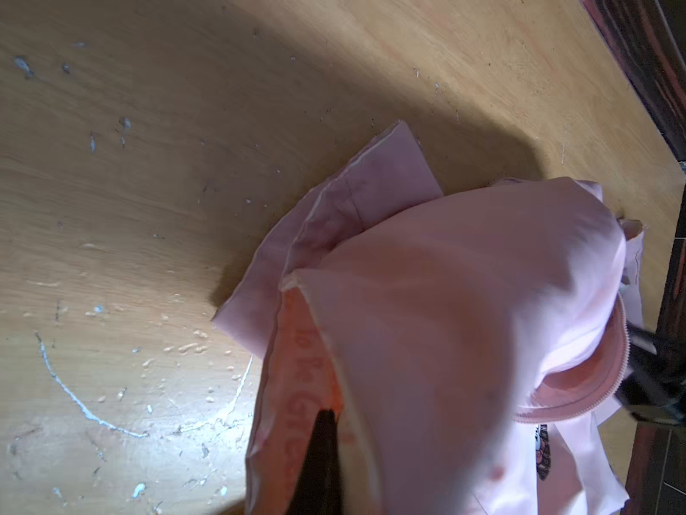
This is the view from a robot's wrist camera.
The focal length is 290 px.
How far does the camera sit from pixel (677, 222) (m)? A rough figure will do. 0.61 m
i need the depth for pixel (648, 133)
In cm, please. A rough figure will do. 48 cm
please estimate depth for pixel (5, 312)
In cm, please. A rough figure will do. 12 cm
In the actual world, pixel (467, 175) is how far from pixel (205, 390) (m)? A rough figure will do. 0.26 m
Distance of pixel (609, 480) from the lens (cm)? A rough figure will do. 28 cm
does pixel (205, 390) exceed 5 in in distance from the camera yes
